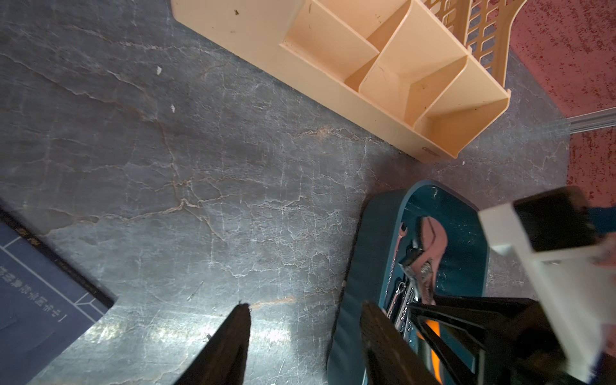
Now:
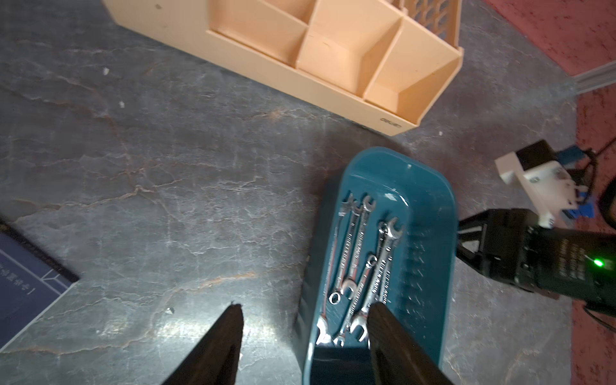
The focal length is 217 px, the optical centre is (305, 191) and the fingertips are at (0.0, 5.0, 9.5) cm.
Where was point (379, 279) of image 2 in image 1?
[407, 307]
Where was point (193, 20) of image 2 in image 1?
[269, 31]
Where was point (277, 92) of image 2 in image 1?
[326, 110]
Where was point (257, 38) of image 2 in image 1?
[320, 56]
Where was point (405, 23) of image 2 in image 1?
[469, 62]
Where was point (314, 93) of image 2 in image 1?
[366, 117]
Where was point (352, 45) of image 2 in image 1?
[403, 71]
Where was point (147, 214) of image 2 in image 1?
[190, 231]
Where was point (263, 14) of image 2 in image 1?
[338, 35]
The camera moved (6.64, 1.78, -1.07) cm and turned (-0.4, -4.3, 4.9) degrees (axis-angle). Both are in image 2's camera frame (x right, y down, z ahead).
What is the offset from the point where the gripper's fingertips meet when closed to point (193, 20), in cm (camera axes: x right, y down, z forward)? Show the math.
Match in image 1: (269, 31)
Lens distortion: small
With the camera's turn undone = (269, 31) rotated by (0.4, 4.3, -4.9) degrees = (272, 34)
Shift in x = 272 - 193 = 79 px
Pixels from centre = 272 - 305 = -33 px
Depth = (focal length · move right - pixels from centre · move ahead) / shift = (217 · 6.64 - (-33) · (-1.07)) / 79 = (1440.88 - 35.31) / 79 = 1405.57 / 79 = 17.8 cm
Right of the camera ≈ -9.3 cm
Down from the camera ≈ -13.2 cm
From the fingertips = (right, down, depth) - fingertips = (-9.3, -13.2, 17.8) - (0.0, 5.0, 9.5) = (-9.3, -18.2, 8.3) cm
Between the fingers? no
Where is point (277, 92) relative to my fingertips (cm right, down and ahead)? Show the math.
Match in image 1: (326, 110)
Lens distortion: small
With the camera's turn undone = (326, 110) rotated by (0.4, 4.3, -4.9) degrees = (335, 105)
Shift in x = 335 - 277 = 58 px
Pixels from centre = 335 - 305 = 30 px
Depth = (focal length · move right - pixels from centre · move ahead) / shift = (217 · 6.64 - 30 · (-1.07)) / 58 = (1440.88 - (-32.1)) / 58 = 1472.98 / 58 = 25.4 cm
Right of the camera ≈ -3.3 cm
Down from the camera ≈ -10.8 cm
From the fingertips = (right, down, depth) - fingertips = (-3.3, -10.8, 25.4) - (0.0, 5.0, 9.5) = (-3.3, -15.8, 15.9) cm
Between the fingers? no
